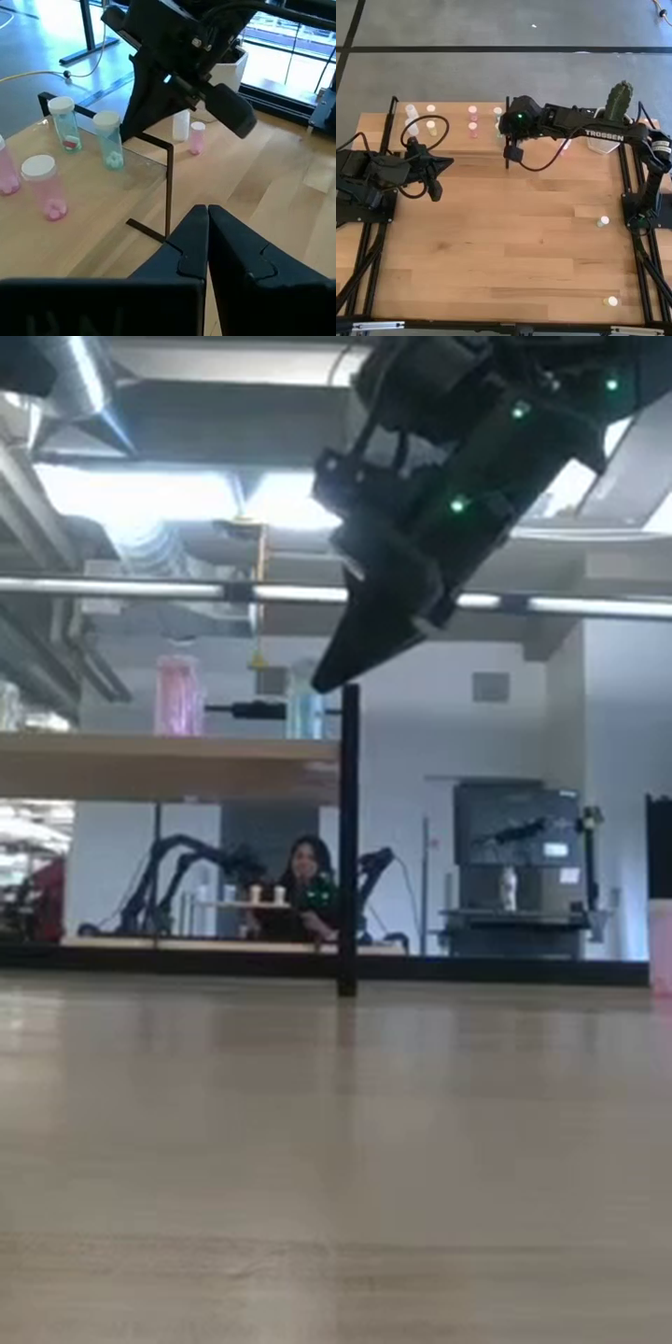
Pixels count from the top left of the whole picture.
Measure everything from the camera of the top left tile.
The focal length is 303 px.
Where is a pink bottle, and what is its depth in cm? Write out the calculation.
Position in the image: (197, 137)
Endpoints: (194, 155), (198, 122)
Apparent size = √((198 − 194)² + (155 − 122)²) = 33 px
Physical size ≈ 6.8 cm
Depth = focal length × physical size / apparent size = 303 × 6.8 / 33 = 62.4 cm
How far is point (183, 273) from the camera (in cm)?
6.1
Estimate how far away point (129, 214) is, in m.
0.302
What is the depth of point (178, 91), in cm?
28.2
